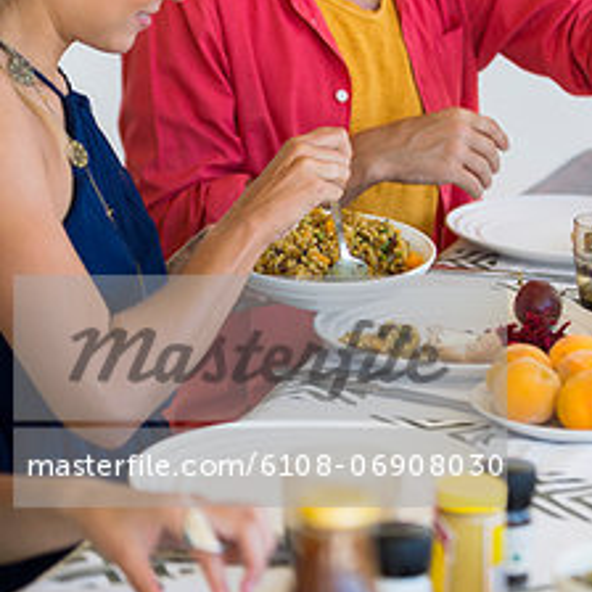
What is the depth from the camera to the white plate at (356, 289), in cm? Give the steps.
Opposite edges: (247, 287), (435, 247)
Actual size across the line of sight ≈ 26.0 cm
Size in pixels = √((435 − 247)² + (287 − 247)²) = 192 px
Focal length ≈ 1480 px
Distance from the camera = focal length × actual size / size in pixels = 1480 × 26.0 / 192 = 200.4 cm
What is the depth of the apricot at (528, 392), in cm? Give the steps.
Opposite edges: (488, 388), (559, 388)
Actual size across the line of sight ≈ 7.4 cm
Size in pixels = 559 − 488 = 71 px
Distance from the camera = focal length × actual size / size in pixels = 1480 × 7.4 / 71 = 154.3 cm
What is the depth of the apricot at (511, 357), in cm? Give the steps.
Opposite edges: (486, 375), (548, 357)
Actual size across the line of sight ≈ 7.1 cm
Size in pixels = √((548 − 486)² + (375 − 357)²) = 65 px
Distance from the camera = focal length × actual size / size in pixels = 1480 × 7.1 / 65 = 161.7 cm
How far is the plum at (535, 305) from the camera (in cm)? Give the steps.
Opposite edges: (513, 302), (562, 302)
Actual size across the line of sight ≈ 6.0 cm
Size in pixels = 562 − 513 = 49 px
Distance from the camera = focal length × actual size / size in pixels = 1480 × 6.0 / 49 = 181.2 cm
